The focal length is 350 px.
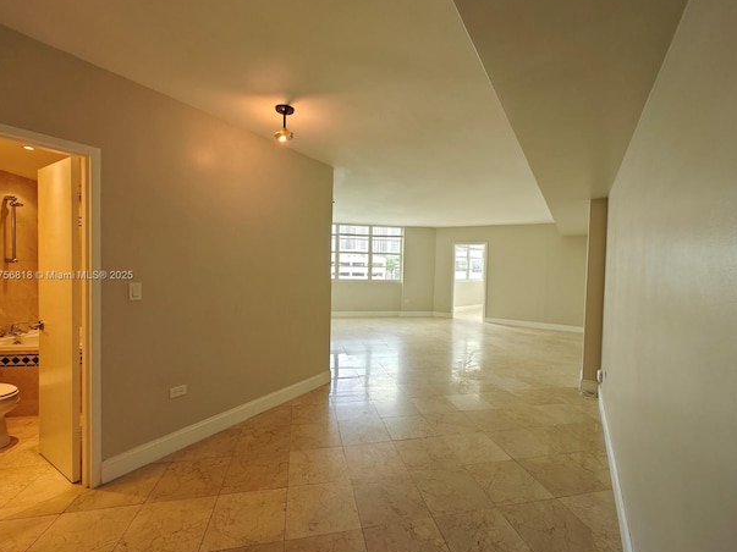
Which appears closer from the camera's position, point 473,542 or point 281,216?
point 473,542

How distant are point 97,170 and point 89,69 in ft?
1.90

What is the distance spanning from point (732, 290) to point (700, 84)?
66 centimetres

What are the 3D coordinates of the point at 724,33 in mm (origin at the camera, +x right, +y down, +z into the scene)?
(902, -615, 897)

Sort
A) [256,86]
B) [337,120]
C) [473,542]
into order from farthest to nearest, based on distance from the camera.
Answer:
[337,120] > [256,86] > [473,542]

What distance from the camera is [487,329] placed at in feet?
27.0

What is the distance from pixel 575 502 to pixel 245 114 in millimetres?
3411

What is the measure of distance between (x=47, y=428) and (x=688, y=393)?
3.52 metres

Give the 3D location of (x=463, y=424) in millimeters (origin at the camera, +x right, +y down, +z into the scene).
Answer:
(845, 1315, 3126)

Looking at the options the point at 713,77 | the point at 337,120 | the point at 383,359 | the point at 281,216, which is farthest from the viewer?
the point at 383,359

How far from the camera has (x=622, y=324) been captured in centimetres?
235

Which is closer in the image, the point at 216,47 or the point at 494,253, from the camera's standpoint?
the point at 216,47

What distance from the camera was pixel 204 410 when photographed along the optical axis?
9.23 feet

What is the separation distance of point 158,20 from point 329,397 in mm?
3276

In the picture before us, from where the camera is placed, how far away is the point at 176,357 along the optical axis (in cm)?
260

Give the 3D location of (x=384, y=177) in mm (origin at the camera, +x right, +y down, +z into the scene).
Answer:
(202, -1243, 4461)

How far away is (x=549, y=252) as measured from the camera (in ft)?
27.1

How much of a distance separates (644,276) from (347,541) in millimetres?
1948

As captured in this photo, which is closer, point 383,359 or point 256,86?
point 256,86

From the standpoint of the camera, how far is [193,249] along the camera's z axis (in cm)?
270

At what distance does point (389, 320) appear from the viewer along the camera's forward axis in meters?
9.12

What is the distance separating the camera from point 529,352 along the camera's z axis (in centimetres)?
600

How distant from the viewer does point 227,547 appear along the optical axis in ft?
5.62
